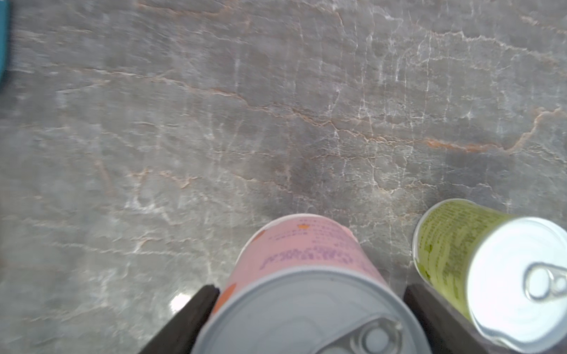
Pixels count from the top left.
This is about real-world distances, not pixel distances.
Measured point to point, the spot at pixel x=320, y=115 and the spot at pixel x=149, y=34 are 13.7 centimeters apart.
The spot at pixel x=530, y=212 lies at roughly 18.5 centimeters from the camera.
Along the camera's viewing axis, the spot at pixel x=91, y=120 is 18.7 centimeters out.
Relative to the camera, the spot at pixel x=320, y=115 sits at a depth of 18.2 centimeters.
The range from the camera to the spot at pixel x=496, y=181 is 18.4 centimeters.
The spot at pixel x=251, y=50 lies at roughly 17.9 centimeters from the camera.
